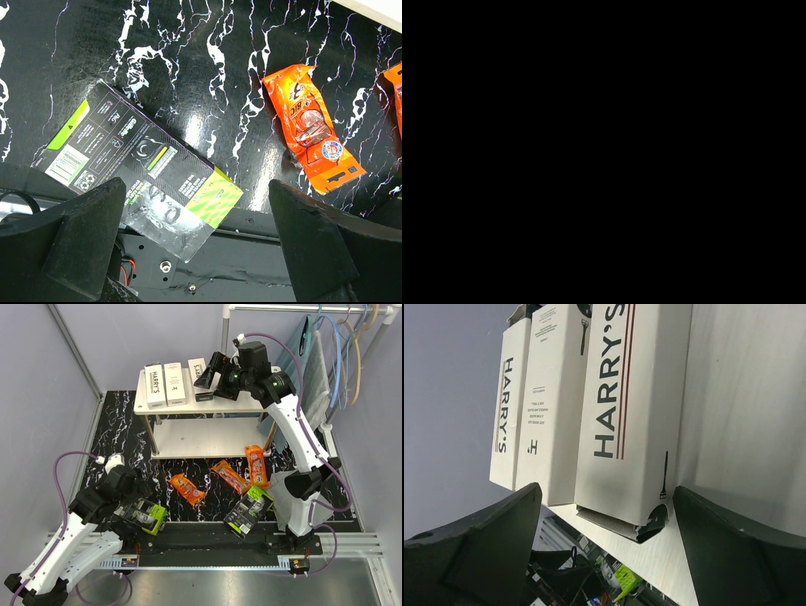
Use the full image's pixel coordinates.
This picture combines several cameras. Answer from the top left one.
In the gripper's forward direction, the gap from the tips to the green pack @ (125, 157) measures 6.1 cm.
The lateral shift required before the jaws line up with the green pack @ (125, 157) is 6.9 cm left.
